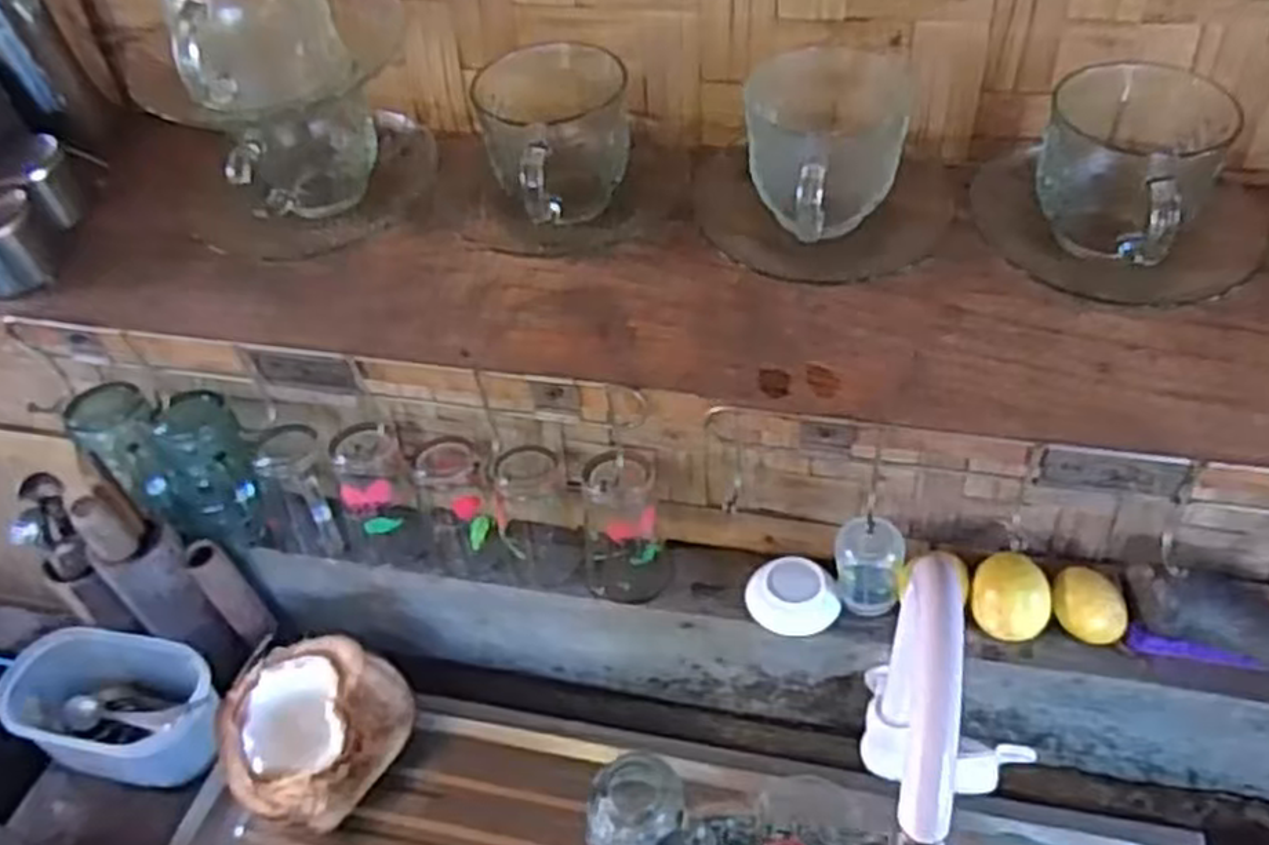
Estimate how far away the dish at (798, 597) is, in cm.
71.7
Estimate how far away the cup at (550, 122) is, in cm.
50.7
